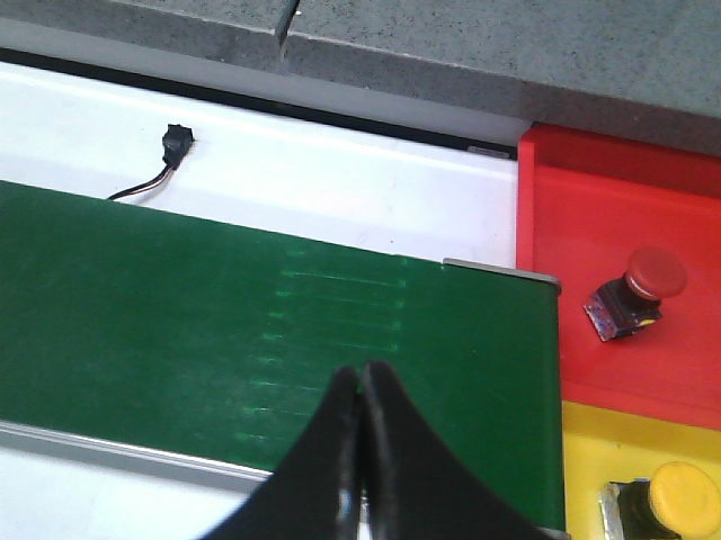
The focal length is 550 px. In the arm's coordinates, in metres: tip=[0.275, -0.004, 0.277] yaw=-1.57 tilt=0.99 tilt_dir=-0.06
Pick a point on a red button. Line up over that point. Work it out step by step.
Red button: pixel (646, 286)
Spot straight below the gripper: below the image
Error right in the image ≈ 0.199 m
Error up in the image ≈ 0.155 m
Image right, in the arm's axes = (cos(yaw), sin(yaw)) = (cos(-1.57), sin(-1.57)) = (0.001, -1.000)
Image up, in the arm's axes = (-sin(yaw), cos(yaw)) = (1.000, 0.001)
Move = error right × image right + error up × image up = 0.199 × (0.001, -1.000) + 0.155 × (1.000, 0.001) = (0.155, -0.199) m
Target = tip + move = (0.275, -0.004) + (0.155, -0.199) = (0.430, -0.203) m
Distance to move = √(0.155² + (-0.199)²) = 0.252 m
Lined up before moving (within 0.02 m)? 0.252 ≥ 0.02, so no
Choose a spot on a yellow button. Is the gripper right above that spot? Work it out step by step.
Yellow button: pixel (676, 495)
Spot straight below the gripper: below the image
Error right in the image ≈ 0.177 m
Error up in the image ≈ 0.028 m
Image right, in the arm's axes = (cos(yaw), sin(yaw)) = (cos(-1.57), sin(-1.57)) = (0.001, -1.000)
Image up, in the arm's axes = (-sin(yaw), cos(yaw)) = (1.000, 0.001)
Move = error right × image right + error up × image up = 0.177 × (0.001, -1.000) + 0.028 × (1.000, 0.001) = (0.028, -0.177) m
Target = tip + move = (0.275, -0.004) + (0.028, -0.177) = (0.303, -0.181) m
Distance to move = √(0.028² + (-0.177)²) = 0.179 m
Lined up (within 0.02 m)? 0.179 ≥ 0.02, so no
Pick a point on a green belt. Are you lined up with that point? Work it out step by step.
Green belt: pixel (224, 303)
Spot straight below the gripper: below the image
Error right in the image ≈ -0.069 m
Error up in the image ≈ 0.133 m
Image right, in the arm's axes = (cos(yaw), sin(yaw)) = (cos(-1.57), sin(-1.57)) = (0.001, -1.000)
Image up, in the arm's axes = (-sin(yaw), cos(yaw)) = (1.000, 0.001)
Move = error right × image right + error up × image up = -0.069 × (0.001, -1.000) + 0.133 × (1.000, 0.001) = (0.133, 0.069) m
Target = tip + move = (0.275, -0.004) + (0.133, 0.069) = (0.408, 0.065) m
Distance to move = √(0.133² + 0.069²) = 0.150 m
Lined up (within 0.02 m)? 0.150 ≥ 0.02, so no
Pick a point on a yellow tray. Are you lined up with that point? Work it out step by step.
Yellow tray: pixel (581, 450)
Spot straight below the gripper: below the image
Error right in the image ≈ 0.167 m
Error up in the image ≈ 0.073 m
Image right, in the arm's axes = (cos(yaw), sin(yaw)) = (cos(-1.57), sin(-1.57)) = (0.001, -1.000)
Image up, in the arm's axes = (-sin(yaw), cos(yaw)) = (1.000, 0.001)
Move = error right × image right + error up × image up = 0.167 × (0.001, -1.000) + 0.073 × (1.000, 0.001) = (0.073, -0.167) m
Target = tip + move = (0.275, -0.004) + (0.073, -0.167) = (0.348, -0.171) m
Distance to move = √(0.073² + (-0.167)²) = 0.182 m
Lined up (within 0.02 m)? 0.182 ≥ 0.02, so no
